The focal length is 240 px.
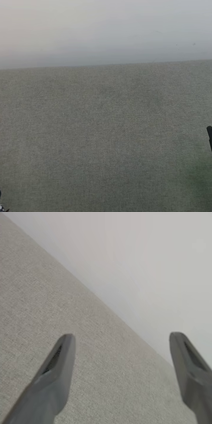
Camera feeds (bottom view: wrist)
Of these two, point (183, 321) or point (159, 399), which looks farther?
point (183, 321)

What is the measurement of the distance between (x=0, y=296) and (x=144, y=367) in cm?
24.2

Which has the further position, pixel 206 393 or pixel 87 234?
pixel 87 234

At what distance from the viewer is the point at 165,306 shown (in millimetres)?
632

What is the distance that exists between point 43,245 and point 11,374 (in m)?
0.43

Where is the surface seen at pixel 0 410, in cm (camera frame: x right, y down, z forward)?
(-8.5, 7.5, 19.9)

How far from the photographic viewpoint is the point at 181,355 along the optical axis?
0.09 m

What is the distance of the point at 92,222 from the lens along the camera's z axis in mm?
538

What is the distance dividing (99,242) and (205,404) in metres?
0.54

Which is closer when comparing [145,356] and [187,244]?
[145,356]

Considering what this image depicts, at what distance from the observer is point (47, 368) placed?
88mm

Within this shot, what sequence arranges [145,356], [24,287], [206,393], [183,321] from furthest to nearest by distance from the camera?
[183,321]
[145,356]
[24,287]
[206,393]

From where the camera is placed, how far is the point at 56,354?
95 mm

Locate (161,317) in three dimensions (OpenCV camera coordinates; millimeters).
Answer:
(155, 0, 651)

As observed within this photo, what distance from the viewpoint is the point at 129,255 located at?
56.8cm

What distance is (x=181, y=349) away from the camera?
0.09 meters

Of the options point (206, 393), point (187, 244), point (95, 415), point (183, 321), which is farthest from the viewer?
point (183, 321)

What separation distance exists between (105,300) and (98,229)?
7.42 inches

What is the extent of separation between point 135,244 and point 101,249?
8.4cm

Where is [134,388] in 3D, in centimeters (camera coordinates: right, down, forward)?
(4.0, 9.9, 33.5)

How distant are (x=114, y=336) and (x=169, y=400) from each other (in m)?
0.14

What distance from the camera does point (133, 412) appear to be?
30.2 cm

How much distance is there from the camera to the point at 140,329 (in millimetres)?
678
